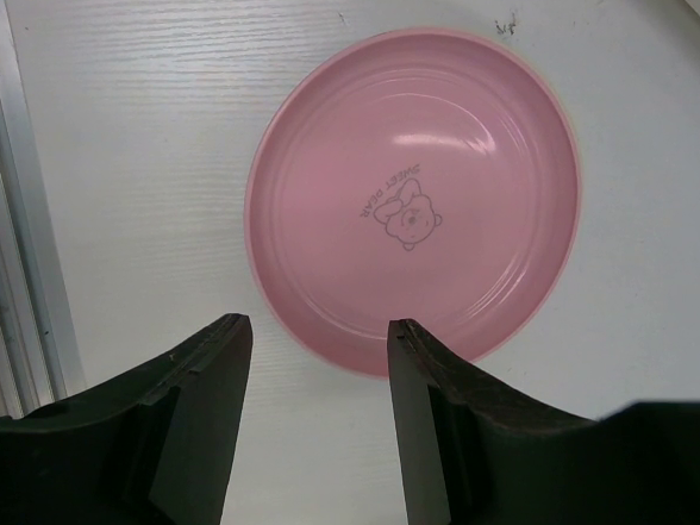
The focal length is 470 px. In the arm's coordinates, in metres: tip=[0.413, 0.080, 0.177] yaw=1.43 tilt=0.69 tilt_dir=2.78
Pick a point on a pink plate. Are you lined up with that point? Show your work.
Pink plate: pixel (414, 187)
Spot straight below the gripper: (287, 258)
Error right in the picture: about 0.077 m
Error up in the picture: about 0.040 m
Picture right, in the arm's axes = (cos(yaw), sin(yaw)) = (cos(1.43), sin(1.43)) = (0.140, 0.990)
Picture up, in the arm's axes = (-sin(yaw), cos(yaw)) = (-0.990, 0.140)
Move = error right * picture right + error up * picture up = 0.077 * (0.140, 0.990) + 0.040 * (-0.990, 0.140) = (-0.029, 0.082) m
Goal = tip + move = (0.413, 0.080) + (-0.029, 0.082) = (0.384, 0.162) m
Distance to move = sqrt((-0.029)^2 + 0.082^2) = 0.087 m
Lined up (within 0.02 m)? 0.087 >= 0.02, so no
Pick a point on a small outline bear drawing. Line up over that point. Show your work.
Small outline bear drawing: pixel (408, 218)
Spot straight below the gripper: (287, 258)
Error right in the picture: about 0.074 m
Error up in the picture: about 0.022 m
Picture right, in the arm's axes = (cos(yaw), sin(yaw)) = (cos(1.43), sin(1.43)) = (0.140, 0.990)
Picture up, in the arm's axes = (-sin(yaw), cos(yaw)) = (-0.990, 0.140)
Move = error right * picture right + error up * picture up = 0.074 * (0.140, 0.990) + 0.022 * (-0.990, 0.140) = (-0.011, 0.076) m
Goal = tip + move = (0.413, 0.080) + (-0.011, 0.076) = (0.402, 0.156) m
Distance to move = sqrt((-0.011)^2 + 0.076^2) = 0.077 m
Already lined up (within 0.02 m)? 0.077 >= 0.02, so no
